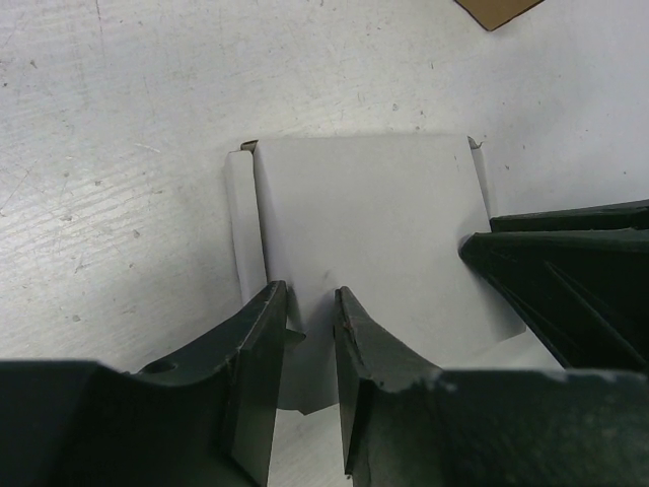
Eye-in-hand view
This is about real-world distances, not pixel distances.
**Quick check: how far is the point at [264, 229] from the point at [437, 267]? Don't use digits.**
Eighty millimetres

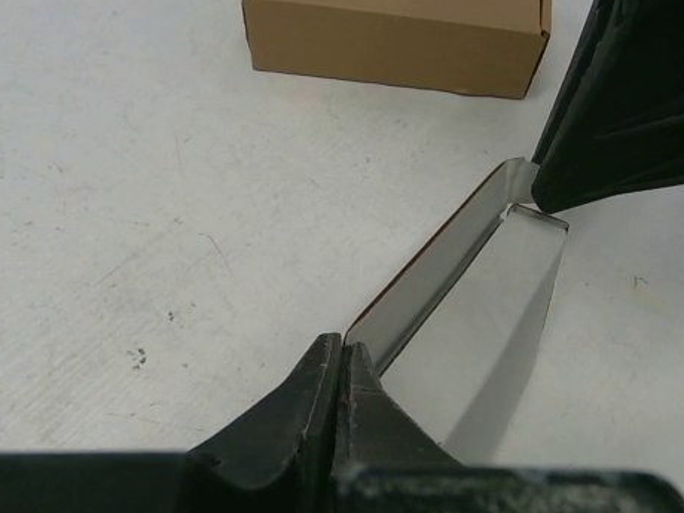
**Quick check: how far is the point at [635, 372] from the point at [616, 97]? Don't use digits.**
One hundred fifty-six millimetres

